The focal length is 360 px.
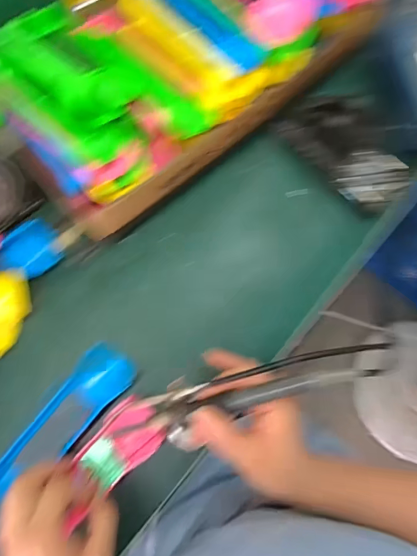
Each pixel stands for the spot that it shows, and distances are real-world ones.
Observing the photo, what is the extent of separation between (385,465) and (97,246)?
1.042m

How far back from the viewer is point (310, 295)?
46.8 centimetres

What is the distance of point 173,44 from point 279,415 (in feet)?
1.141

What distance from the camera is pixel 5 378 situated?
0.375 m

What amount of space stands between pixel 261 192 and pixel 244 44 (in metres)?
0.166

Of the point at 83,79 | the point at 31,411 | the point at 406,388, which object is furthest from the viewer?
the point at 406,388

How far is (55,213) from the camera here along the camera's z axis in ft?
1.373

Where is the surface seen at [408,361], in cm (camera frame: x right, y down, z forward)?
(53.6, 21.9, 100.6)

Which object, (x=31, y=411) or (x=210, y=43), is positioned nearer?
(x=210, y=43)

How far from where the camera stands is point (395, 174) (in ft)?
1.347

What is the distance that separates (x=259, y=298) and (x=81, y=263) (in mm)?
226

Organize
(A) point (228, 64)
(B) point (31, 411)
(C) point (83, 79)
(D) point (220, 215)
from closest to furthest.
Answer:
(C) point (83, 79) → (A) point (228, 64) → (B) point (31, 411) → (D) point (220, 215)

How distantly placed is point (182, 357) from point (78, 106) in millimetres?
301

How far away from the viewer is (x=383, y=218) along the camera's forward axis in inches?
16.66

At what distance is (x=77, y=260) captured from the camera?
395 mm

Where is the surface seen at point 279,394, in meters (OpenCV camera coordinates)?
(0.052, 0.084, 0.276)

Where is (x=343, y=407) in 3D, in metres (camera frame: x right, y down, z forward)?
(0.395, 0.371, 1.102)

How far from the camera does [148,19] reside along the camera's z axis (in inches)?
13.33

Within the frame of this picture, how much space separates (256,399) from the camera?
28.0 cm

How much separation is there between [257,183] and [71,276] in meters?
0.244

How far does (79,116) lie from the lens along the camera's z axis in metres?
0.295

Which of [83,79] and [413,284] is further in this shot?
[413,284]

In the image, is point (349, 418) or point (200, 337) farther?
point (349, 418)
